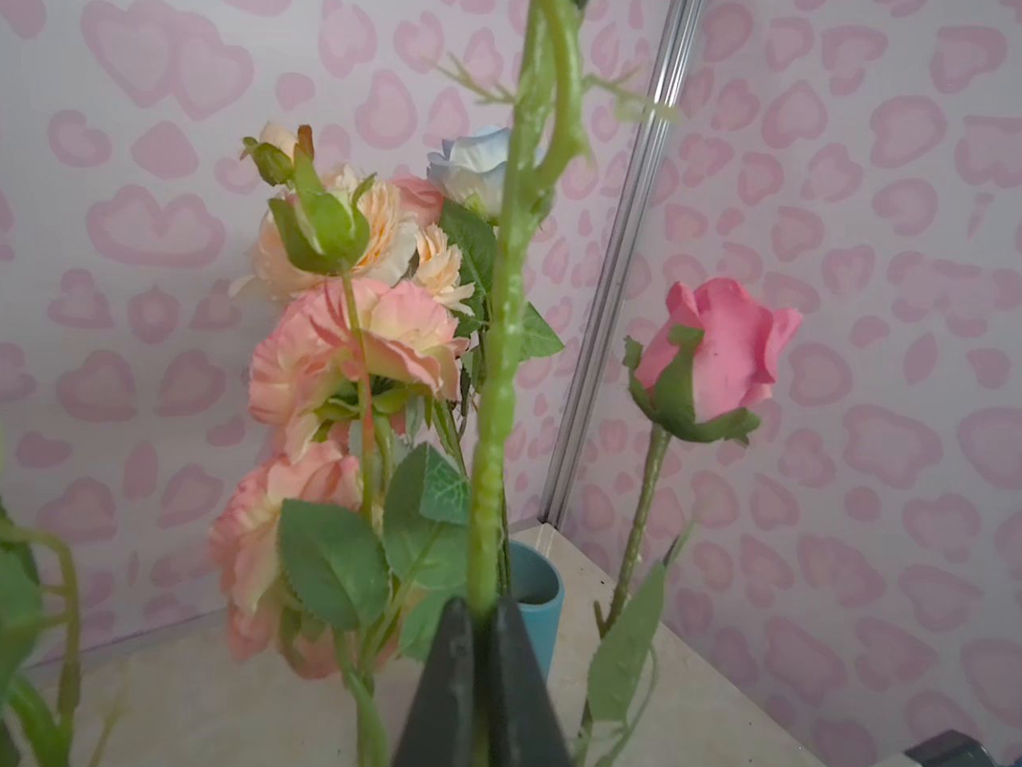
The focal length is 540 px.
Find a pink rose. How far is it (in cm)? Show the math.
Location: (746, 338)
Endpoints: (693, 403), (743, 289)
Size in pixels = sqrt((743 - 693)^2 + (403 - 289)^2) = 124 px
Real size ≈ 4.5 cm
Depth = focal length * real size / size in pixels = 540 * 4.5 / 124 = 19.6 cm
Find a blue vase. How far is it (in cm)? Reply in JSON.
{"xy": [532, 573], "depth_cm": 41.4}
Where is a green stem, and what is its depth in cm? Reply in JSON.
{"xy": [56, 760], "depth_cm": 11.5}
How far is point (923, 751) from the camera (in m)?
0.23
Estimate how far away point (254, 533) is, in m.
0.16
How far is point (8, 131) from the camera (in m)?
0.39
